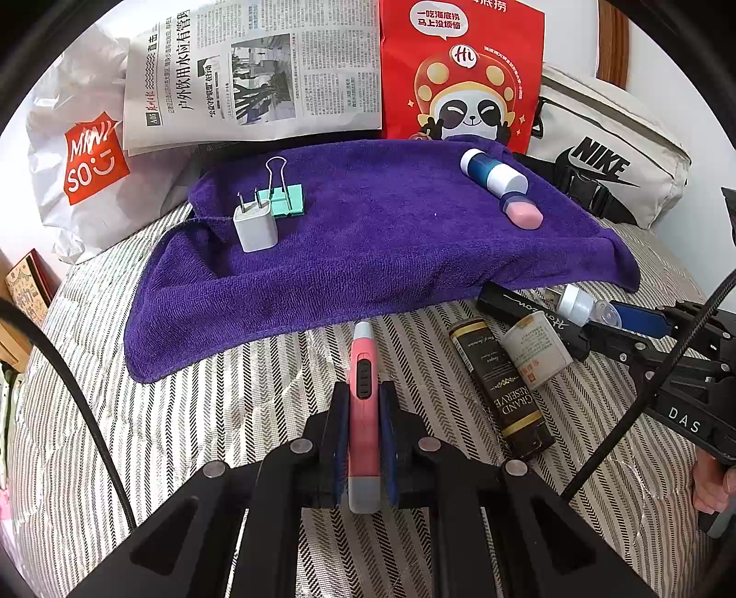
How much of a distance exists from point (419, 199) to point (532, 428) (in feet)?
0.67

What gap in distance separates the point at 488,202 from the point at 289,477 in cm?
27.2

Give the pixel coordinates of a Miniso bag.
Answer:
(83, 156)

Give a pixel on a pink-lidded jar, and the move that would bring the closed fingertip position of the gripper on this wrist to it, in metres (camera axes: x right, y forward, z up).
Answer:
(521,211), offset (0.138, 0.073, 0.128)

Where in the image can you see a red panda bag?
[460, 69]

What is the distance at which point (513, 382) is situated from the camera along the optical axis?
0.384 feet

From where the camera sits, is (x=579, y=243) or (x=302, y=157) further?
(x=302, y=157)

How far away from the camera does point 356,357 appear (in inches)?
4.89

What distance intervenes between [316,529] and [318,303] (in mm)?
105

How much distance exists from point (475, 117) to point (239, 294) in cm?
33.9

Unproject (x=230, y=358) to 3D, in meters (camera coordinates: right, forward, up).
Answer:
(-0.071, 0.139, -0.021)

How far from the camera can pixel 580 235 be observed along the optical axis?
7.27 inches

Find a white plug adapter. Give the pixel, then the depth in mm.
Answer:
(255, 227), 176 mm

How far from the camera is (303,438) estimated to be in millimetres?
86

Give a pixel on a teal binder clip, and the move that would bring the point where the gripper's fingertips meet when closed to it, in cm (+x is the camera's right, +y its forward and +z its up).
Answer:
(283, 198), offset (-6.5, 8.2, 13.5)

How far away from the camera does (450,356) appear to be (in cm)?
13.9

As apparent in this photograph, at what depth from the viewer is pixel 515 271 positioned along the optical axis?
0.506ft

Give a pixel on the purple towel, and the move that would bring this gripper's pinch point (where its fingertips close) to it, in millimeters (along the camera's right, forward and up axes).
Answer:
(391, 239), offset (21, 63, 91)

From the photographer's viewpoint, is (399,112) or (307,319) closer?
(307,319)

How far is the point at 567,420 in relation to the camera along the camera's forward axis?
0.11 m

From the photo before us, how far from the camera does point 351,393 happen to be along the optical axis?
0.371ft

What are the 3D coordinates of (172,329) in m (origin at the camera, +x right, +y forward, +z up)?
(-0.099, 0.123, -0.005)

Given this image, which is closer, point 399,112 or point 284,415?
point 284,415
